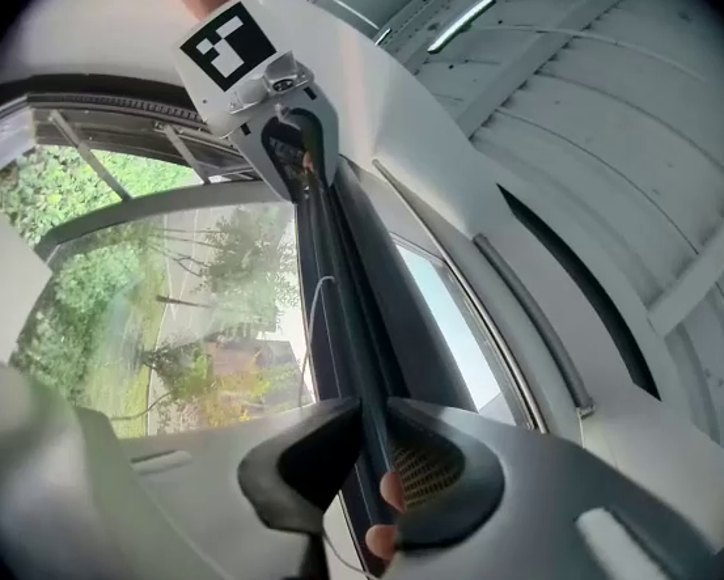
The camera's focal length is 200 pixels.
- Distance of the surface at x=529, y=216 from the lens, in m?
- 0.743 metres
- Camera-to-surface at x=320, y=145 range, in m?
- 0.183 metres
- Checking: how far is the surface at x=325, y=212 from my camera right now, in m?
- 0.224 metres
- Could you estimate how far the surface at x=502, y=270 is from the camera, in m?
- 0.646 metres
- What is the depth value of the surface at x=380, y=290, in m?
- 0.165 metres
